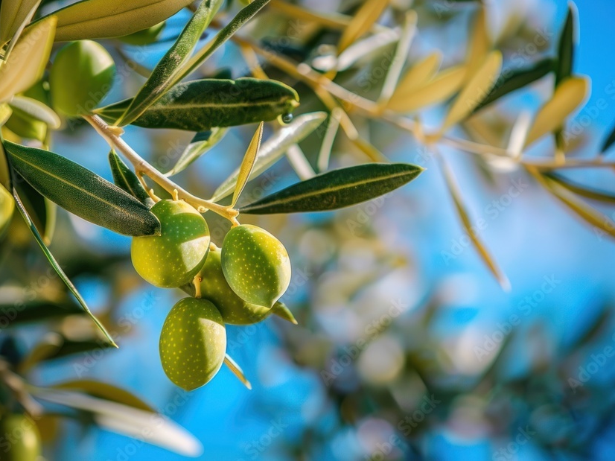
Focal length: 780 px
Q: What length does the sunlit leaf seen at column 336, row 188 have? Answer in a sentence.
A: The true length of the sunlit leaf seen at column 336, row 188, not its pixel size, is 4.8 cm.
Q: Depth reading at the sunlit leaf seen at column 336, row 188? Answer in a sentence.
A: The sunlit leaf seen at column 336, row 188 lies at roughly 20.0 cm from the camera.
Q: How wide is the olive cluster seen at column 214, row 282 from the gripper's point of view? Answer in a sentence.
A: In reality, the olive cluster seen at column 214, row 282 is 4.1 cm wide.
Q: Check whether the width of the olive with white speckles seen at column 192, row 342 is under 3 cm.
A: yes
